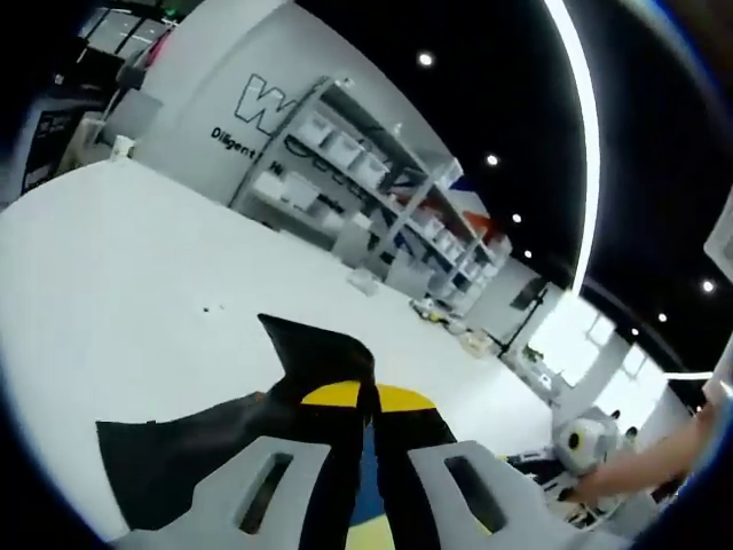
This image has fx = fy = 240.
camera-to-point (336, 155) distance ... 1.9 meters
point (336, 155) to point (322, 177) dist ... 0.6 meters
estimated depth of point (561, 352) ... 3.9 meters
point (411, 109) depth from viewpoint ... 2.6 meters
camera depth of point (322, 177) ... 2.5 meters
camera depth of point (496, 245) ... 4.7 meters
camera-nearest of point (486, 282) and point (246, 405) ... point (246, 405)
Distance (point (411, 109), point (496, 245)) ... 3.3 meters
